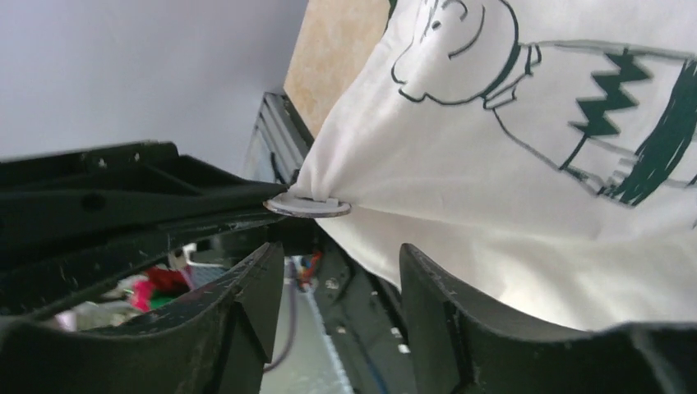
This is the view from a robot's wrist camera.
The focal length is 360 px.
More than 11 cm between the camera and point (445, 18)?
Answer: Yes
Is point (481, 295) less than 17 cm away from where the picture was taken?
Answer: Yes
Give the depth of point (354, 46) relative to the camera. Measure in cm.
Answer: 41.4
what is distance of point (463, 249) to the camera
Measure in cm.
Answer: 26.6
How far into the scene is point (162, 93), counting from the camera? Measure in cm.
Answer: 57.7
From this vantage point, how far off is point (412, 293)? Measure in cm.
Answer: 11.9
